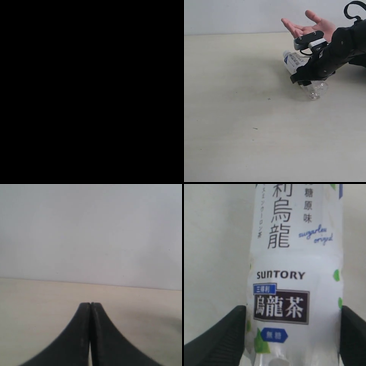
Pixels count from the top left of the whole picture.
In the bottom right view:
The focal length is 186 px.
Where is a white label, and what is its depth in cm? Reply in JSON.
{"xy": [295, 259], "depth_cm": 9.3}
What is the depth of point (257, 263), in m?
0.10
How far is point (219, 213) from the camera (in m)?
0.17
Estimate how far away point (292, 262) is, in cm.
9.3
